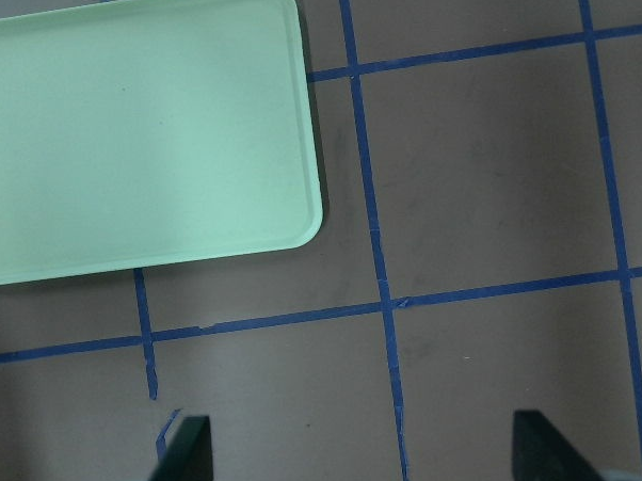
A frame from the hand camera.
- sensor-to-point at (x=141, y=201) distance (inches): 19.8
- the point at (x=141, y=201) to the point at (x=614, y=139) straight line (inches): 18.8
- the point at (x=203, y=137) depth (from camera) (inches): 19.8
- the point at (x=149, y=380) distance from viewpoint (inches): 19.8
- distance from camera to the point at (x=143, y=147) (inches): 19.8
